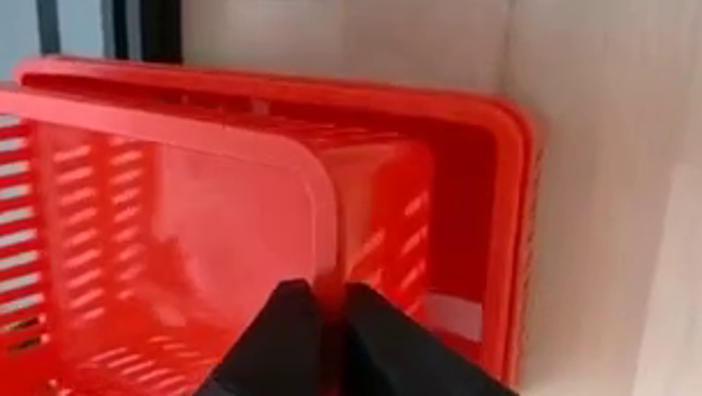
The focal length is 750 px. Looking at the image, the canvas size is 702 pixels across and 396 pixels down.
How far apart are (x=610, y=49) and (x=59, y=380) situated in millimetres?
182

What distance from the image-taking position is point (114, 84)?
194 mm

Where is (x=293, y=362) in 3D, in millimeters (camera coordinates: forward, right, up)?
(79, -6, -17)

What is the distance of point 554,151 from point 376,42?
0.192ft

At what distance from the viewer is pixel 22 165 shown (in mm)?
212

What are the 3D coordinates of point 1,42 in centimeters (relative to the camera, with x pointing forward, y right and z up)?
(156.2, -76.7, 34.0)

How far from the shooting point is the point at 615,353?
0.21 m

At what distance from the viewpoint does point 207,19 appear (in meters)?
0.25

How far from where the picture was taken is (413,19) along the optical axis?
212 mm

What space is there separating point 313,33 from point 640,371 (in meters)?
0.13

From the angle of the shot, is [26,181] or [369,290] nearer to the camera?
[369,290]

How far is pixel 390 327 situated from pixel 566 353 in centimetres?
13.8

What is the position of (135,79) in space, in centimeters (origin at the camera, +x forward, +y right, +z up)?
(19.1, -5.7, 3.1)

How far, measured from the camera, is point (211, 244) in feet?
0.70

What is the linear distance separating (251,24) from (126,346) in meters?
0.11

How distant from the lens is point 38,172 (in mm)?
216

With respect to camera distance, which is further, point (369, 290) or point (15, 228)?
point (15, 228)

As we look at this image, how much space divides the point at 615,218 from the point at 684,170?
2.0 cm

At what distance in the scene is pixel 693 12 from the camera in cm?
17.8

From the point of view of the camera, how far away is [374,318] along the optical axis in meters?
0.09
